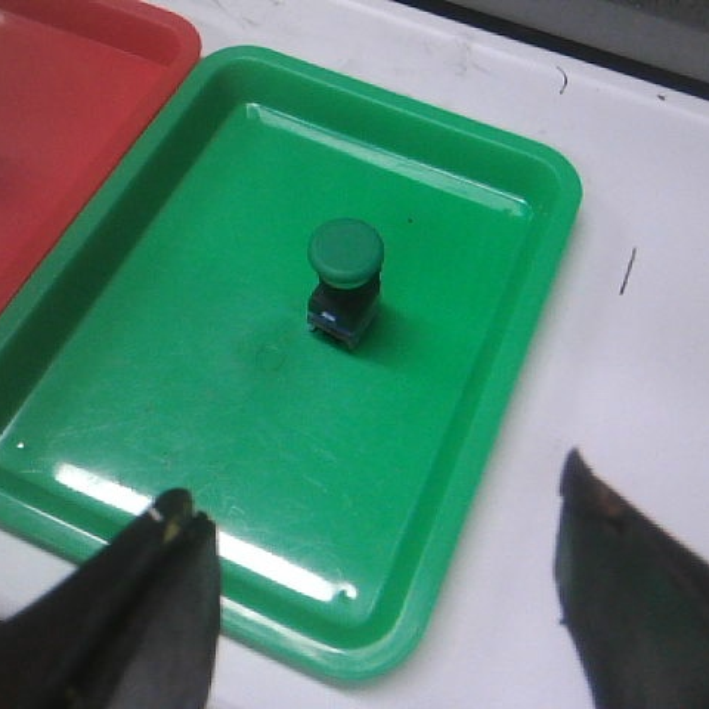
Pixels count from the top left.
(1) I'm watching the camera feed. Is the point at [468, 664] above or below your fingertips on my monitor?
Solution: below
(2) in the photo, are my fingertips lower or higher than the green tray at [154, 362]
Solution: lower
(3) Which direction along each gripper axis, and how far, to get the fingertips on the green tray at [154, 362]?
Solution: left by 12.2 cm, then down by 8.2 cm, then forward by 27.0 cm
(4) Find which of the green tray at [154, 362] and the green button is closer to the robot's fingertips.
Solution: green button
